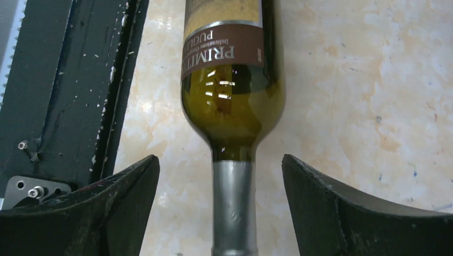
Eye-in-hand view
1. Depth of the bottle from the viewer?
roughly 0.132 metres
